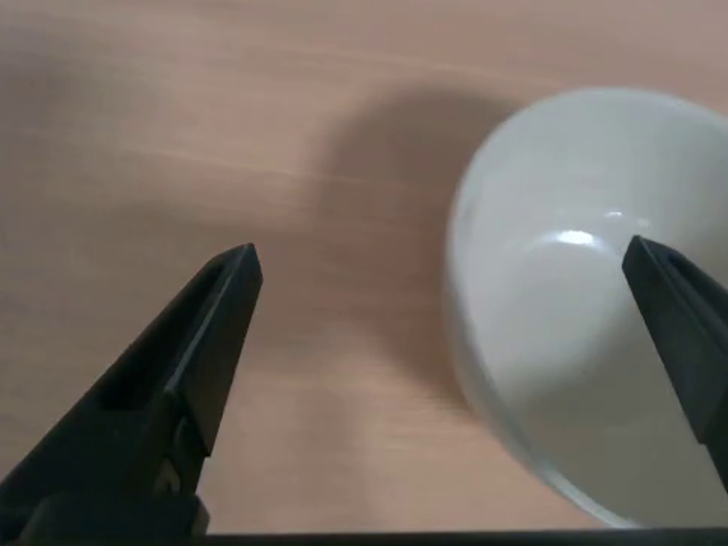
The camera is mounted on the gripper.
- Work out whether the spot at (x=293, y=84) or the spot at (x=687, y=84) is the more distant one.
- the spot at (x=687, y=84)
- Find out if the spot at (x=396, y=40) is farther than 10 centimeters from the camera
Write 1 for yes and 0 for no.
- 1
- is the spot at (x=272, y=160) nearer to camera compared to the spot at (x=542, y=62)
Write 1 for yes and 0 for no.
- 1
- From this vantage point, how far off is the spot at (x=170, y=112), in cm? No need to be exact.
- 18 centimeters
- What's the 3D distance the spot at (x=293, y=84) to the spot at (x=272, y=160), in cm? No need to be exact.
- 3 centimeters
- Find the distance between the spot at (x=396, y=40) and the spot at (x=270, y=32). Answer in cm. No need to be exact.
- 5 centimeters
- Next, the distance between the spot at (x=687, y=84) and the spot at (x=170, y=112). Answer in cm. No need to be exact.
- 25 centimeters
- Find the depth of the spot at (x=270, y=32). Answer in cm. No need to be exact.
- 20 centimeters
